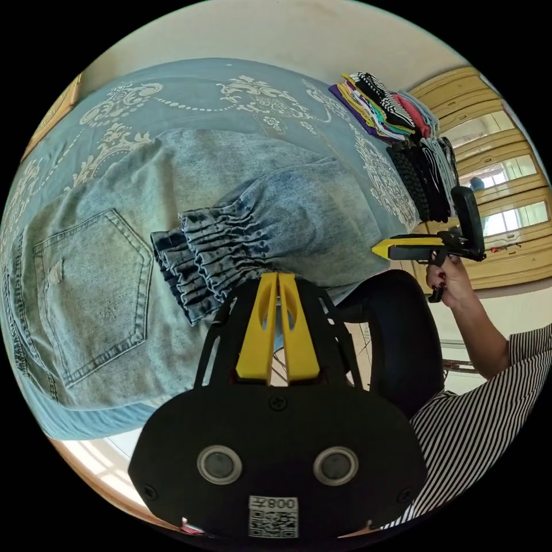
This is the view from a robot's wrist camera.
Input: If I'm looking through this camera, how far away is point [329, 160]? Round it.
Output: 27 centimetres
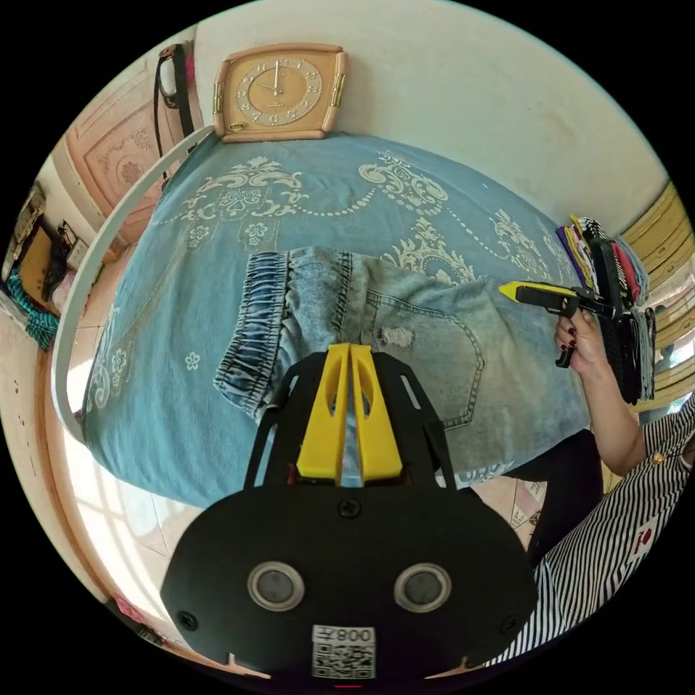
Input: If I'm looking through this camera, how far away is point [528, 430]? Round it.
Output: 26 centimetres
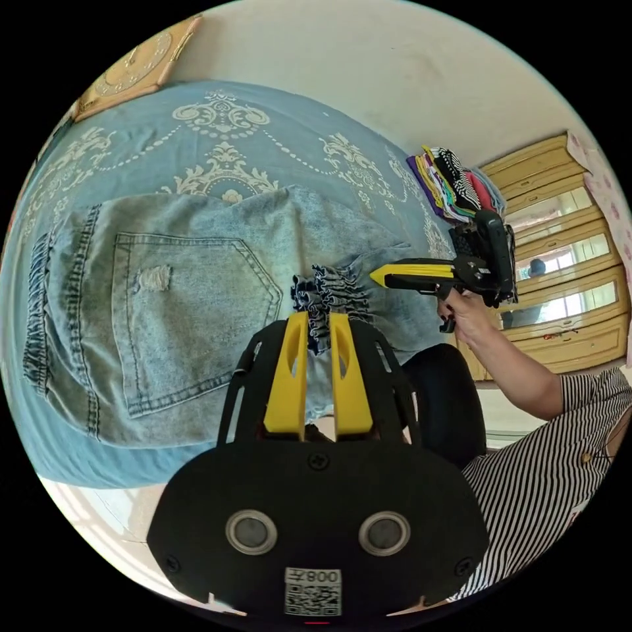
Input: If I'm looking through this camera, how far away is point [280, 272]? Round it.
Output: 25 centimetres
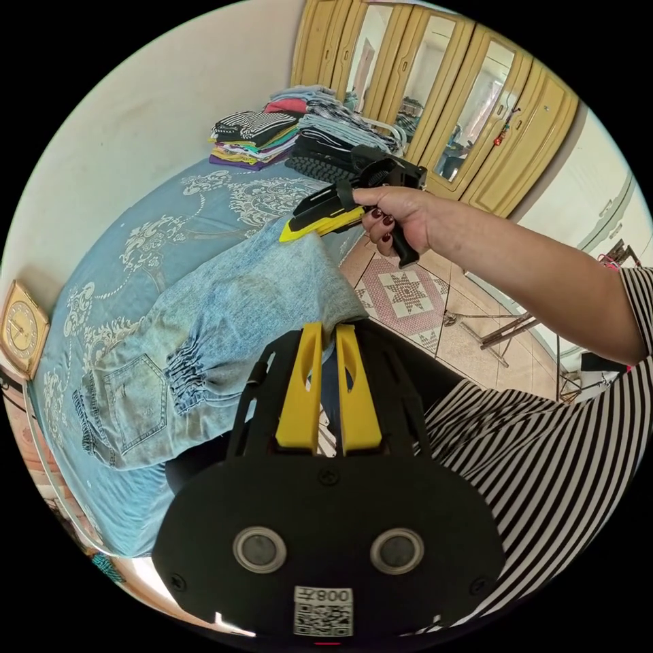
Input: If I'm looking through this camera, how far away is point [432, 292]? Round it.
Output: 130 centimetres
